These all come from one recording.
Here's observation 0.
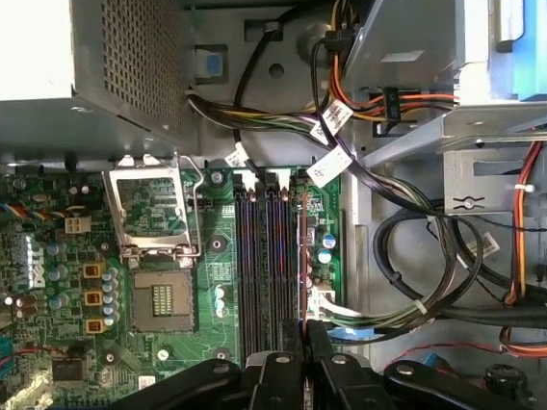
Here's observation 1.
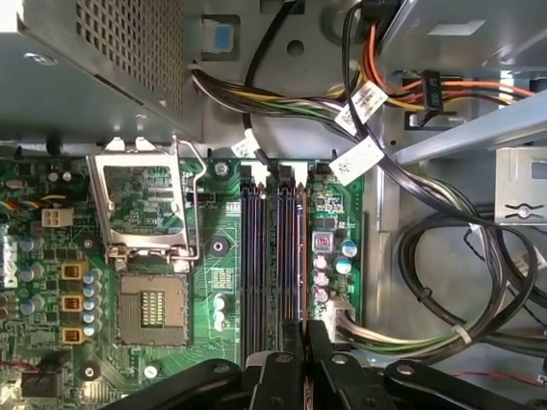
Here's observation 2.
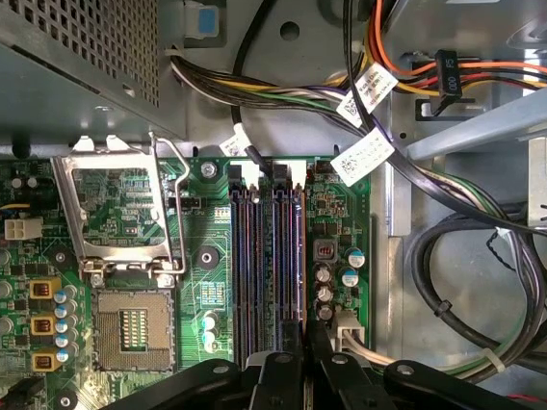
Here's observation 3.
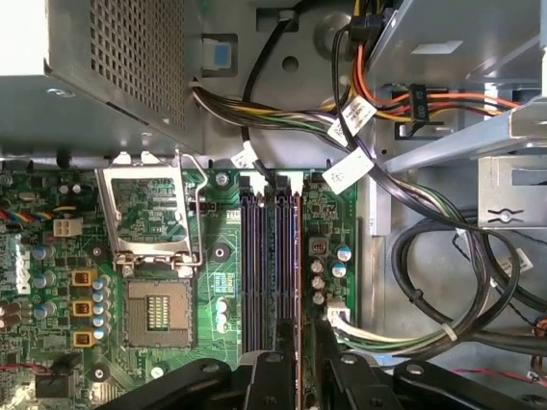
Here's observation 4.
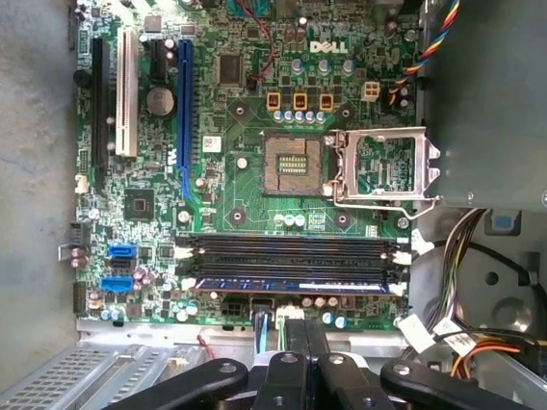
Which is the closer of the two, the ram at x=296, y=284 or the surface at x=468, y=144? surface at x=468, y=144
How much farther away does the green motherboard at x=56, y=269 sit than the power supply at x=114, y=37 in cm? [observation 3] 11.4
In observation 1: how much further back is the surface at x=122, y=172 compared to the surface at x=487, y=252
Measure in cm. 4.2
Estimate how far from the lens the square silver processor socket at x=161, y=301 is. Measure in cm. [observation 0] 25.1
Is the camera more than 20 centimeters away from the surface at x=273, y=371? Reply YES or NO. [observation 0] NO.
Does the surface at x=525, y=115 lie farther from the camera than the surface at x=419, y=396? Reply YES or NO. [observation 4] YES.
